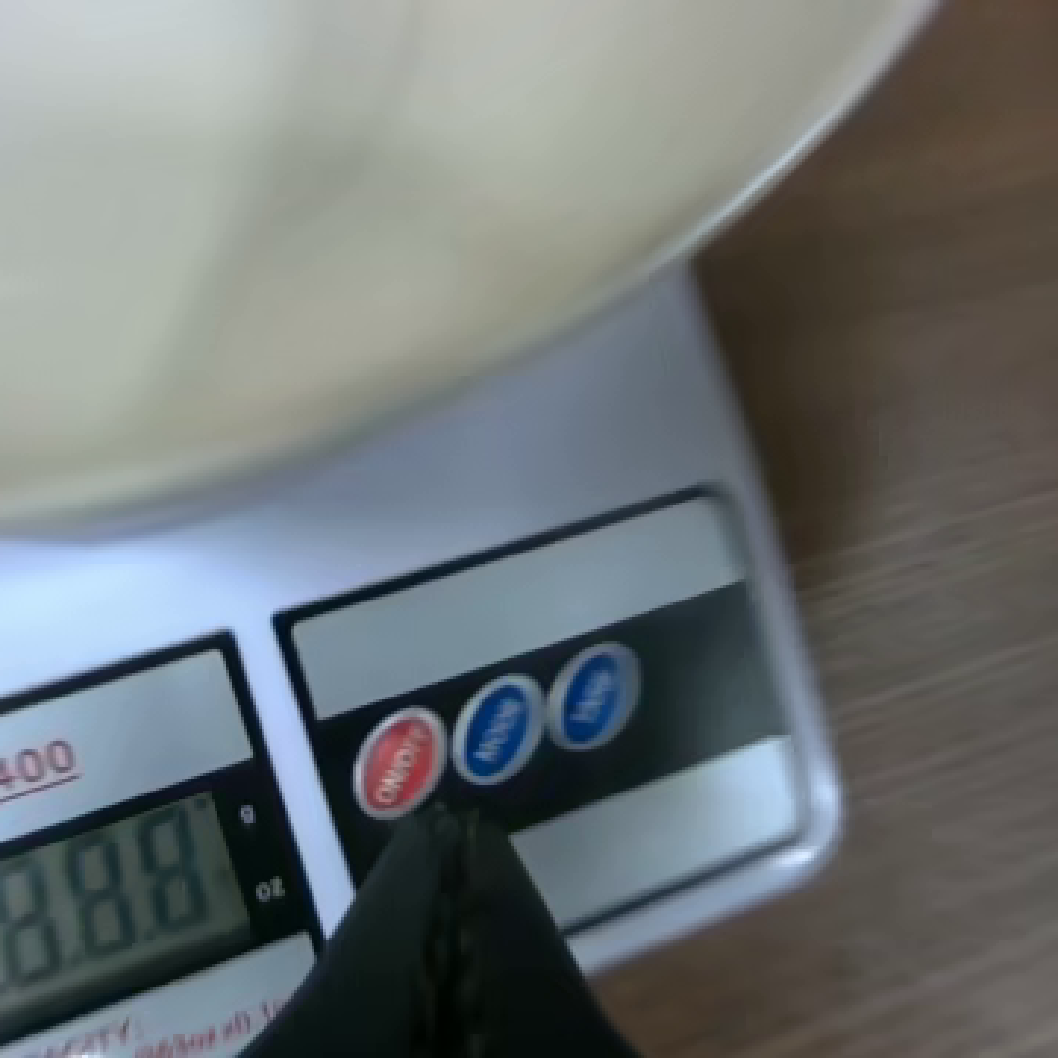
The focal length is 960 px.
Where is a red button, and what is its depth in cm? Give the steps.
Location: (401, 768)
Endpoints: (354, 764), (442, 764)
Apparent size = 442 - 354 = 88 px
Physical size ~ 1.2 cm
Depth = focal length * physical size / apparent size = 960 * 1.2 / 88 = 13.1 cm
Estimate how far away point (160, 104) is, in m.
0.11
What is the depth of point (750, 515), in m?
0.14
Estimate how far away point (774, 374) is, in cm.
16.8
